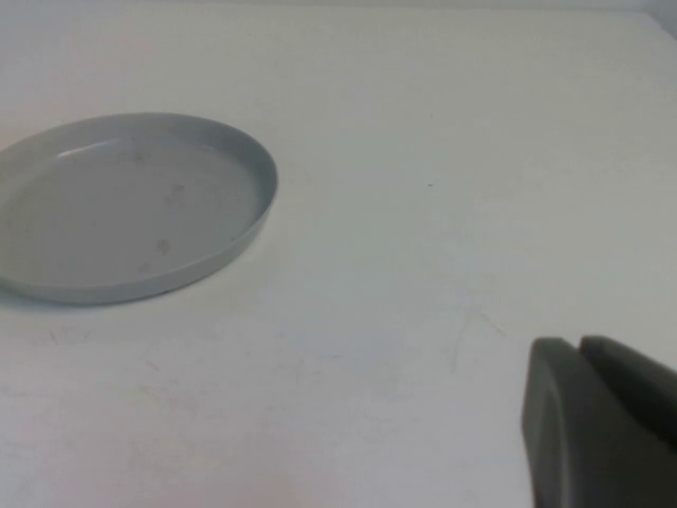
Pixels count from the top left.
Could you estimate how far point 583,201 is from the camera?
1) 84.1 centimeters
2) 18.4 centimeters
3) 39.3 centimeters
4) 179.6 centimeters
3)
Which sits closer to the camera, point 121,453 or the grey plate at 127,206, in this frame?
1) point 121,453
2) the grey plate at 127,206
1)
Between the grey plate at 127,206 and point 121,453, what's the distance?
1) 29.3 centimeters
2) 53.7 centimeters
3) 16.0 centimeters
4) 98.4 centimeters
3)
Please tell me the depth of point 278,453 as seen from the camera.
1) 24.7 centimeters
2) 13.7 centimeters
1)
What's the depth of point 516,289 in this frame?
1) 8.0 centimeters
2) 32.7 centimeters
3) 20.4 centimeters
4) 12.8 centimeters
2)
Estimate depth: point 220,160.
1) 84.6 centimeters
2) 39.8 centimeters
2)
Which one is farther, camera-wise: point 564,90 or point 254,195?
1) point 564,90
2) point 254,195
1)
